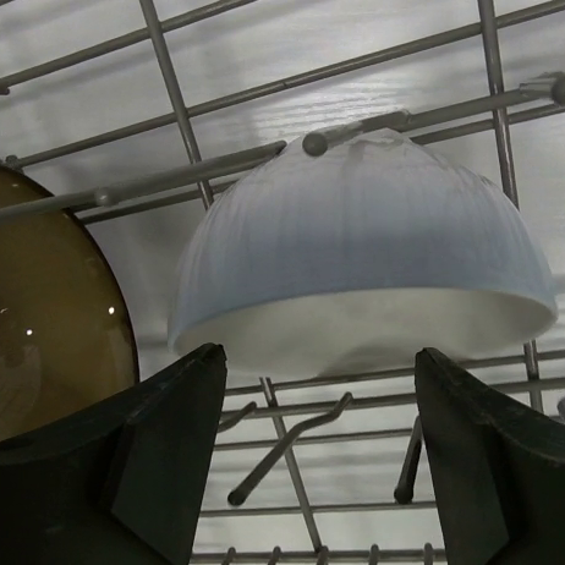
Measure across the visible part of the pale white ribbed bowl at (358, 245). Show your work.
Physical size ≈ 9.2 cm
Edges: (177, 271), (530, 234)
Size in pixels = √((530 − 177)² + (271 − 234)²) = 355 px
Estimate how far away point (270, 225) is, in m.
0.11
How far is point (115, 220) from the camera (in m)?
0.22
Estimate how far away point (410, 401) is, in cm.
19.9
